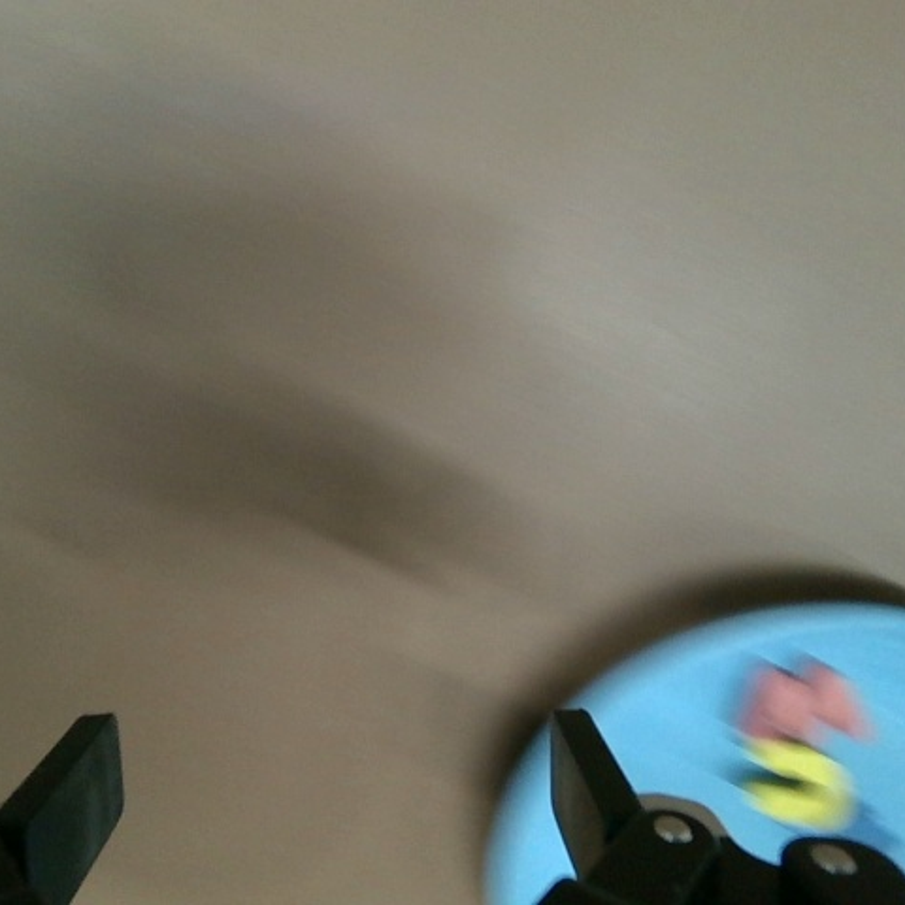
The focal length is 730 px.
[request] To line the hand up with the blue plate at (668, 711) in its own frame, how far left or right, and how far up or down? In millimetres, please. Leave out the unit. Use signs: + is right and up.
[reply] 104, -33
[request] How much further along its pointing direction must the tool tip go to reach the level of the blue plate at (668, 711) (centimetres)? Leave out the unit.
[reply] 7.0
